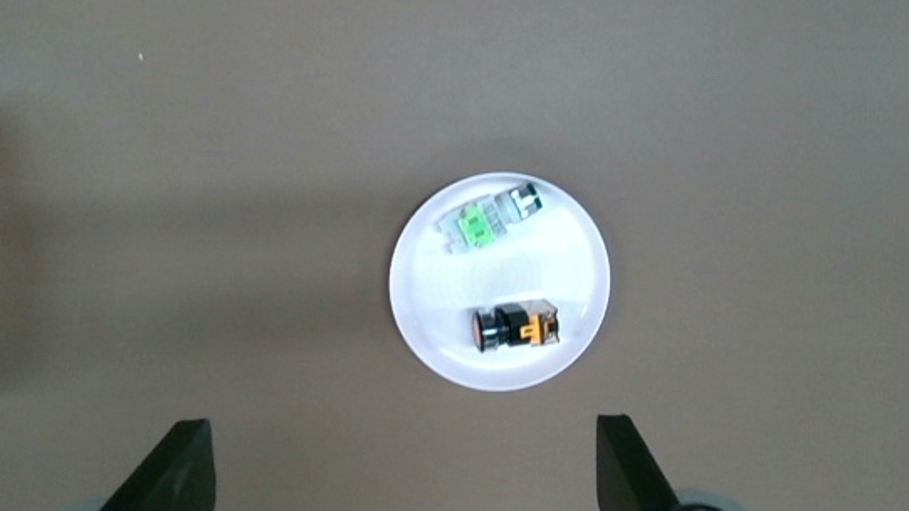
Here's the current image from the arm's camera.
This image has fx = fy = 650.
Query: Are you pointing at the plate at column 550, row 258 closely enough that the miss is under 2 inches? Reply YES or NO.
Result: NO.
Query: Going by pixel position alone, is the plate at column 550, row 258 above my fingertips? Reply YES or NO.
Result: YES.
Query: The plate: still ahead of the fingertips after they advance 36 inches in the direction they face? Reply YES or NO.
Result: NO.
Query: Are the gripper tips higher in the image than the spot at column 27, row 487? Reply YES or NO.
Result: YES.
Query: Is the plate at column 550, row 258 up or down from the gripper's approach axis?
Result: Down.
